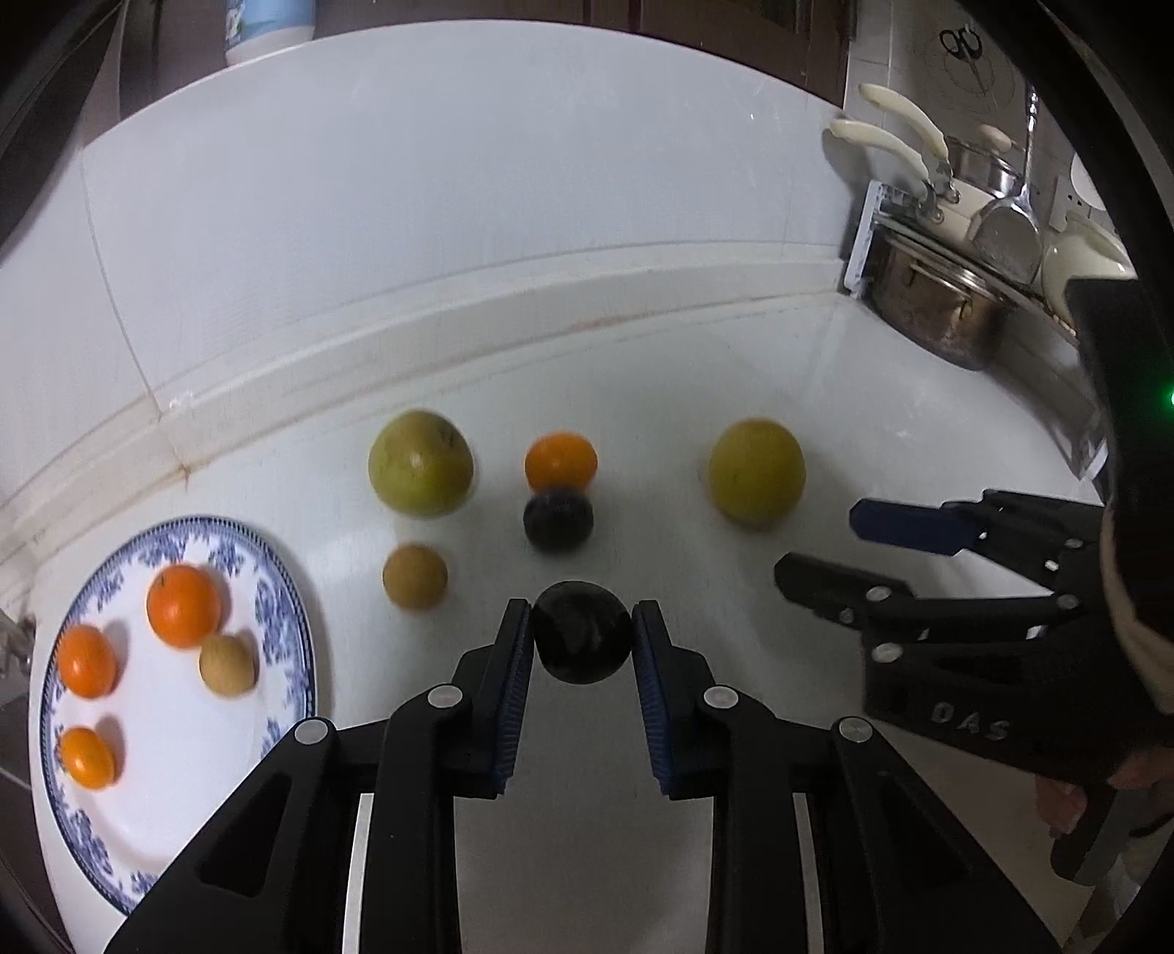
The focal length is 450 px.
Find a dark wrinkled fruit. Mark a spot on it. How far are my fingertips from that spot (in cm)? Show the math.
Where the fingertips would meet: at (581, 616), depth ≈ 13.1 cm
Dark wrinkled fruit: at (580, 627), depth ≈ 10.9 cm
Ahead = object depth - fingertip depth = 10.9 - 13.1 = -2.2 cm
Right of the fingertips ≈ 0.0 cm
Down from the fingertips ≈ -0.3 cm
Distance = sqrt(ahead^2 + right^2 + down^2) = sqrt((-2.2)^2 + 0.0^2 + (-0.3)^2) = 2.2 cm
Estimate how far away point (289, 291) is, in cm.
21.6
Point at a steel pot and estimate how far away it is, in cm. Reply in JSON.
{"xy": [943, 306], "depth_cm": 34.5}
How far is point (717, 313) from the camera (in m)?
0.379
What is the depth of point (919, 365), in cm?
36.4
